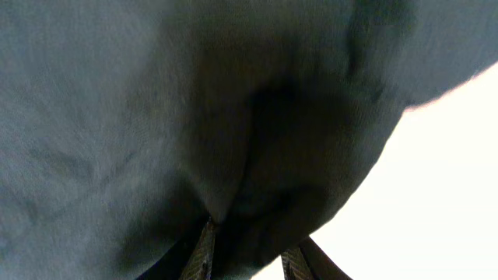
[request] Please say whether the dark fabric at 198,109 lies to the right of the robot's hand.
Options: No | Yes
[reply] No
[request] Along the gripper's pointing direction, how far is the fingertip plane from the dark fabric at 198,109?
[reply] 9 millimeters.
